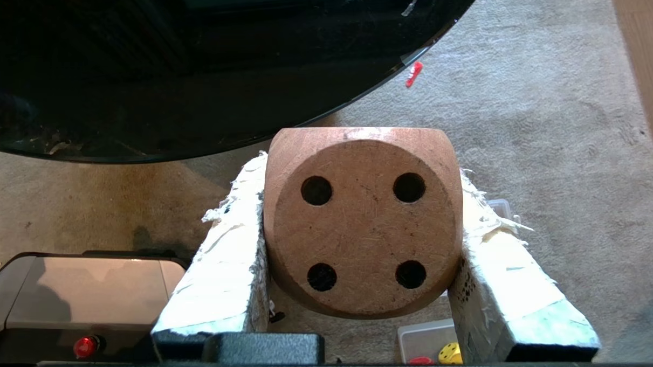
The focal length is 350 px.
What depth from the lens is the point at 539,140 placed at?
0.777 meters

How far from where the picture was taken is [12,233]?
72.9 cm

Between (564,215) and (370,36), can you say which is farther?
(564,215)

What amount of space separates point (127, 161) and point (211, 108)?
9.4 centimetres

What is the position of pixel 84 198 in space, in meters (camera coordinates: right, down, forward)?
(-0.524, 0.033, 0.742)

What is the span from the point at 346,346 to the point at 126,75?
60.9 cm

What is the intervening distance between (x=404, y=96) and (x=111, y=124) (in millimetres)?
613

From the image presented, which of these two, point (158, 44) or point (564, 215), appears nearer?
point (158, 44)

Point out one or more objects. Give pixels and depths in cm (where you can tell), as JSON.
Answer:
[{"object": "red die", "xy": [420, 360]}, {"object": "clear box", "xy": [420, 337]}, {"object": "yellow die", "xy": [451, 353], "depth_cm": 65.4}, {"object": "beige die", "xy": [364, 224]}]

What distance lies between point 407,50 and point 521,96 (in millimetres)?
583

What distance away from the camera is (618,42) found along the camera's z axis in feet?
2.722

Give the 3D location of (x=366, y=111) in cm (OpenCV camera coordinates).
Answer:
(9.0, -16.1, 78.1)

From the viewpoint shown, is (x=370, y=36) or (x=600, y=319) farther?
(x=600, y=319)

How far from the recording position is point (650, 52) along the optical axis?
829mm

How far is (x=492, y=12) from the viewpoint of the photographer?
32.74 inches

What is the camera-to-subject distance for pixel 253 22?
34.8 cm

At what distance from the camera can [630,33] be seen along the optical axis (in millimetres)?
836

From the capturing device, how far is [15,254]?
28.38 inches
